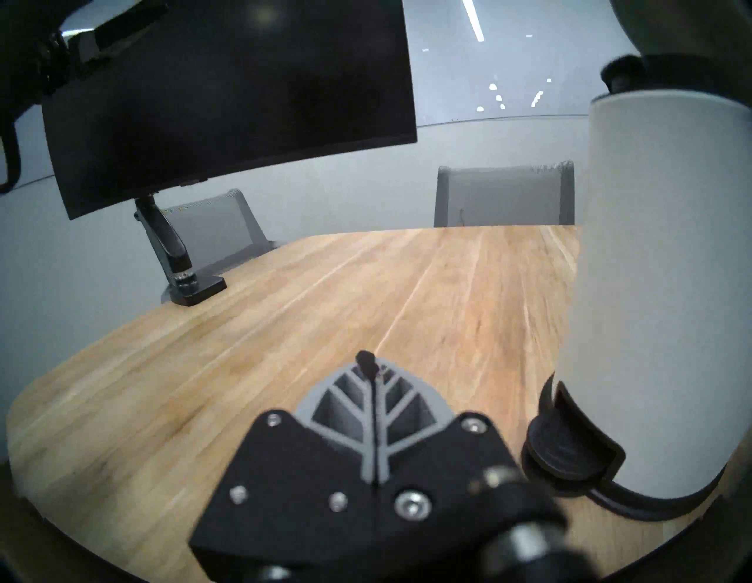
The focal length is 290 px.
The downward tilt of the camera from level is 24°.
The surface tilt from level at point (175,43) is 86°.
